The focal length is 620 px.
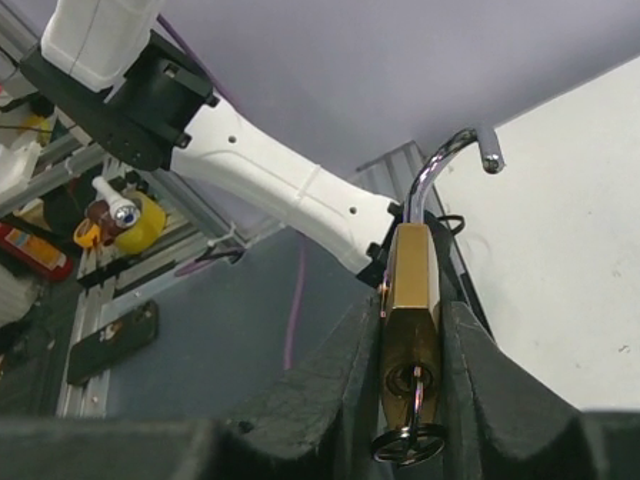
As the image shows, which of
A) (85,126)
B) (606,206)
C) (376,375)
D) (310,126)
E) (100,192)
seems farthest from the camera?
(100,192)

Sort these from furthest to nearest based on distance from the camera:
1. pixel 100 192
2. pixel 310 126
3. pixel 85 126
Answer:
pixel 100 192 > pixel 310 126 > pixel 85 126

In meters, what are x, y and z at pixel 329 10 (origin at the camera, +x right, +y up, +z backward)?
(0.012, 0.261, -0.710)

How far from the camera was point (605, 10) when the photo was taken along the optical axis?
0.735 metres

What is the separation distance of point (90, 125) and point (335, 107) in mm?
357

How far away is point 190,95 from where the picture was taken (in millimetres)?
529

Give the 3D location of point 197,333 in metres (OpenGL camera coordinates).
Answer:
(-0.156, -0.123, -0.852)

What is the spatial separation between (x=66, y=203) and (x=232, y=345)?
77.5cm

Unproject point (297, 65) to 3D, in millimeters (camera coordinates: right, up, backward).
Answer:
(-24, 210, -754)

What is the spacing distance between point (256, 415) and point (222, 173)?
47.1 centimetres

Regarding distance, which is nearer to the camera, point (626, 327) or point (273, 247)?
point (626, 327)

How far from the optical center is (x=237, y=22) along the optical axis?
712 millimetres

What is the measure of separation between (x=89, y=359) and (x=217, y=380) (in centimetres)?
24.5

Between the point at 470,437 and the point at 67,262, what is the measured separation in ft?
9.526

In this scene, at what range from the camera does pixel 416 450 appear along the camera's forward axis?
11.6cm

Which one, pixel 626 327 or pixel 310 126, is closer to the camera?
pixel 626 327

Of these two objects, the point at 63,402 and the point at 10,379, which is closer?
the point at 63,402

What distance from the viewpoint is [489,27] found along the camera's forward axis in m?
0.739

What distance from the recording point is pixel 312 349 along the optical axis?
72.8 centimetres

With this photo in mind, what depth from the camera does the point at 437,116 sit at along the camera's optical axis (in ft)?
2.705

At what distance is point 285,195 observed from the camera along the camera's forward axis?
542 mm

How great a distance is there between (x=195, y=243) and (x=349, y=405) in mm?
904

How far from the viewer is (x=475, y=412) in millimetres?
79
